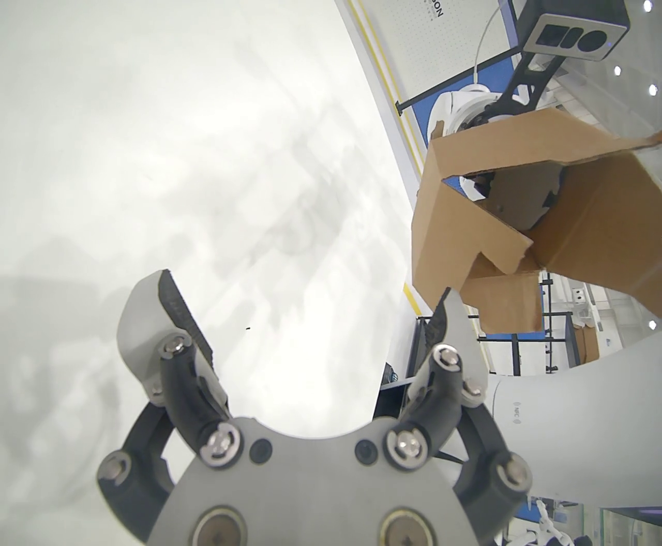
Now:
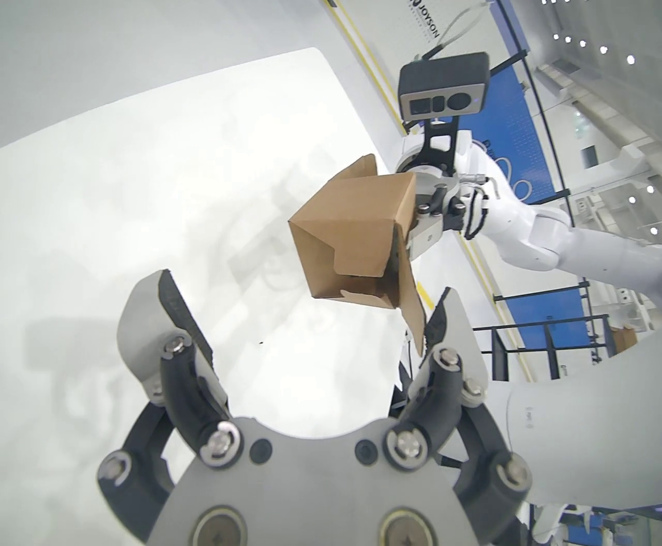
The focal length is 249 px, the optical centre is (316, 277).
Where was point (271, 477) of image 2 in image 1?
on the gripper
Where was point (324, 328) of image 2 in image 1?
[319, 314]
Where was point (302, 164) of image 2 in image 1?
[303, 119]
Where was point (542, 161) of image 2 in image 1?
hidden
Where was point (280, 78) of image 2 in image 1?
[284, 14]
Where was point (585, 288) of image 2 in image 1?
[548, 286]
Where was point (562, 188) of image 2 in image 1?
hidden
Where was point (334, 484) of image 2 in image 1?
on the gripper
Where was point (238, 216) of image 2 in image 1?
[225, 169]
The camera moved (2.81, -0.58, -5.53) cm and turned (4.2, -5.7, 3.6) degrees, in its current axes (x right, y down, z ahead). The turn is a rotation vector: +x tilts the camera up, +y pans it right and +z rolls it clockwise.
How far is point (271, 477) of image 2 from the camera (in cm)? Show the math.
In image 1: it moves with the camera, so can't triangulate
Depth ≈ 5.3 cm
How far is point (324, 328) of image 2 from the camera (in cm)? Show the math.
In image 1: (319, 314)
Lens distortion: small
Corrected for the turn = (319, 314) rotated by (-4.2, 5.7, -3.6) degrees = (347, 332)
Parallax in x = 347 - 324 = 23 px
Pixels from centre = 347 - 316 = 31 px
Depth = (focal length × move right - pixels from centre × move ahead) / parallax = (249 × 2.81 - 31 × (-5.53)) / 23 = (699.69 - (-171.43)) / 23 = 871.12 / 23 = 37.9 cm
